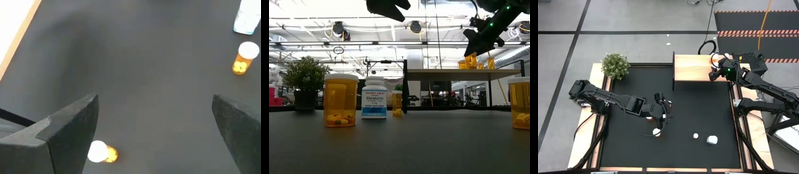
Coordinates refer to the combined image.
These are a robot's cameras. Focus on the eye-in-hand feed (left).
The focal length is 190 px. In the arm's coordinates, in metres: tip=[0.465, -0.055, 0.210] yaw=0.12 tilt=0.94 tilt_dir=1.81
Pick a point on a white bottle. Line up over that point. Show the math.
White bottle: at (253, 7)
Where the gripper would land: (169, 159)
Offset right in the picture ≈ 0.160 m
Offset up in the picture ≈ 0.210 m
Picture right, in the arm's axes = (cos(yaw), sin(yaw)) = (cos(0.12), sin(0.12)) = (0.993, 0.120)
Picture up, in the arm's axes = (-sin(yaw), cos(yaw)) = (-0.120, 0.993)
Move = offset right × picture right + offset up × picture up = 0.160 × (0.993, 0.120) + 0.210 × (-0.120, 0.993) = (0.134, 0.228) m
Target = tip + move = (0.465, -0.055) + (0.134, 0.228) = (0.599, 0.173) m
Distance to move = √(0.134² + 0.228²) = 0.264 m
Already lined up (within 0.02 m)? 0.264 ≥ 0.02, so no
